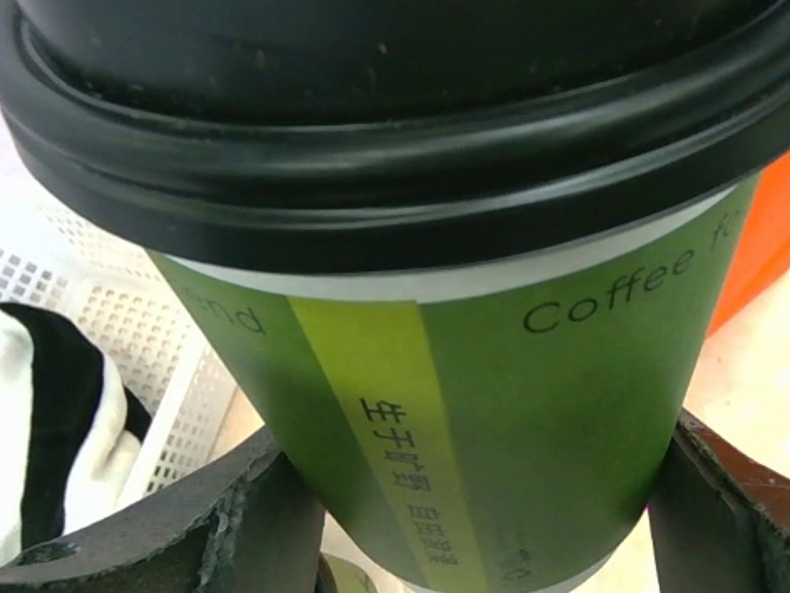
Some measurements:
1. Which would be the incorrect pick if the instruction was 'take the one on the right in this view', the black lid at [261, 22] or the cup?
The black lid.
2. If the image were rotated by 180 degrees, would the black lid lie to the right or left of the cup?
Right.
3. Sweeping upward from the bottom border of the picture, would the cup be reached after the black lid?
No.
